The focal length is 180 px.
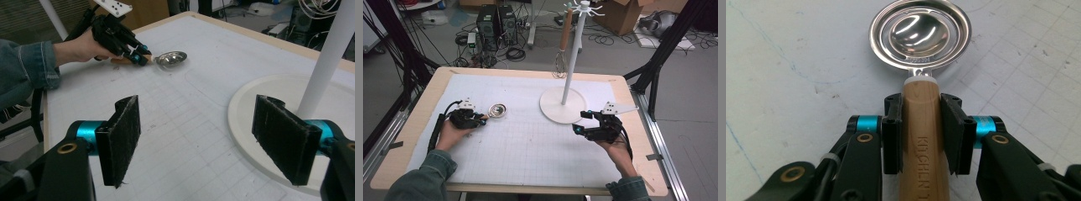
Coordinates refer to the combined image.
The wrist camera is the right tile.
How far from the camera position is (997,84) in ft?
0.415

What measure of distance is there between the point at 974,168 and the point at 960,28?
92 millimetres

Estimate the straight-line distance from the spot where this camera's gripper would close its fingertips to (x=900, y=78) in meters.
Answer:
0.026

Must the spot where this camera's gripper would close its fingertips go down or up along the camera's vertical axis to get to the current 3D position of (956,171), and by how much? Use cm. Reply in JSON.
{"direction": "down", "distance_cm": 2.2}

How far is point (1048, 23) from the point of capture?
154 millimetres

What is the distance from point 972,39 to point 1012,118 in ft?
0.228

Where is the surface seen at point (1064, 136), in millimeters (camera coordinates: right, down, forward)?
(99, 22, 110)

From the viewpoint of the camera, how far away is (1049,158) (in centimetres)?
10.4

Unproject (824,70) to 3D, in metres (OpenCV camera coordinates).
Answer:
(-0.057, -0.022, 0.134)

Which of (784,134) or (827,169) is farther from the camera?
(784,134)

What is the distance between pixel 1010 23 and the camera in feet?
0.508

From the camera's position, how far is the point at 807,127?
113mm

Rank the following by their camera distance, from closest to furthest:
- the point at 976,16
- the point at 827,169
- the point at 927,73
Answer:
the point at 827,169 < the point at 927,73 < the point at 976,16

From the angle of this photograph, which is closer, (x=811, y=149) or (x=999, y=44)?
(x=811, y=149)

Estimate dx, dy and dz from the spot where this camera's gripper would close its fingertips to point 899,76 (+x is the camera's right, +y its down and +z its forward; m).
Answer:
(-0.013, -0.022, 0.013)

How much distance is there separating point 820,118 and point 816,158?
0.083ft

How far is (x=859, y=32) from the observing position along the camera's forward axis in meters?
0.151

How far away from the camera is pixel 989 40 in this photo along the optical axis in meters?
0.146

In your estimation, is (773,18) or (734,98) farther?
(773,18)

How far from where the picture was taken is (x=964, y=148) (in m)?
0.068

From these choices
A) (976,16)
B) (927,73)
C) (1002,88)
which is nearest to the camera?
(927,73)

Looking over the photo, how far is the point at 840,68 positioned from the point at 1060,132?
5.96 inches

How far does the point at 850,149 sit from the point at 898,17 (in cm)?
10.8

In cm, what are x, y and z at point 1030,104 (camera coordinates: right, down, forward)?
(8.5, 0.3, 12.0)

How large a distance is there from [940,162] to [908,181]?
0.015 meters

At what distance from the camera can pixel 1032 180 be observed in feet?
0.159

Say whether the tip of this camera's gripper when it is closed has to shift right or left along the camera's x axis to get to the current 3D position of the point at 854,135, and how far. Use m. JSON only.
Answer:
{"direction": "left", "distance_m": 0.029}
